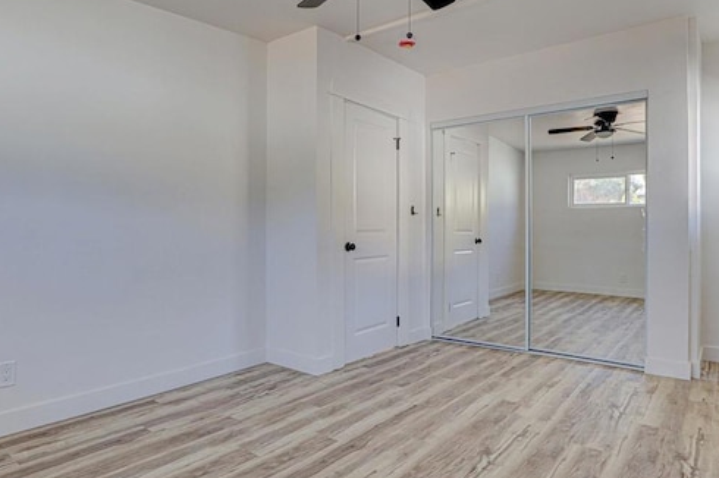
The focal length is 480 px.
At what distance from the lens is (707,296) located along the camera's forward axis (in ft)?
13.7

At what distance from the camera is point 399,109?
175 inches

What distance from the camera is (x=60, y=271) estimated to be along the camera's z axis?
2726mm

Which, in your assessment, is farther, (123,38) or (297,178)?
(297,178)

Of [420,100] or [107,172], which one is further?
[420,100]

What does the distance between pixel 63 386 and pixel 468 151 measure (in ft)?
12.6

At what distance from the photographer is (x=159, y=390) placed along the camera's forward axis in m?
3.21

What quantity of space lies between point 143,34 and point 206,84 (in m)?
0.53

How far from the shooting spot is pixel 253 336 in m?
3.84

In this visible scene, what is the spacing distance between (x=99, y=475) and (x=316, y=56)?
2.97 m

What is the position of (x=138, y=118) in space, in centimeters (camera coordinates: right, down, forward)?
(-147, -80, 308)

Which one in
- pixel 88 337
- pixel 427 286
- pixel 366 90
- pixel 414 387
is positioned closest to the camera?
pixel 88 337

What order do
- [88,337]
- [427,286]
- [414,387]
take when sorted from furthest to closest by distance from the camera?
[427,286]
[414,387]
[88,337]

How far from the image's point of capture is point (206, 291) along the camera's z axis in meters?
3.50

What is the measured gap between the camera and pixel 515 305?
4531 mm

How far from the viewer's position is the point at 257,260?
386 centimetres

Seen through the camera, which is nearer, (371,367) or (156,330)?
(156,330)

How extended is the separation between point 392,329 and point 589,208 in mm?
2018

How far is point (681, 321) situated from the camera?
358 centimetres

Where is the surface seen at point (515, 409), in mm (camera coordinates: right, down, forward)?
(949, 1043, 3016)

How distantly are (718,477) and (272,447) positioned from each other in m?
2.04

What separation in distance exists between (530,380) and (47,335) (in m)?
3.20

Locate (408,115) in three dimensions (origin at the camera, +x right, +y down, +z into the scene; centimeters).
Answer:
(46, -118, 456)
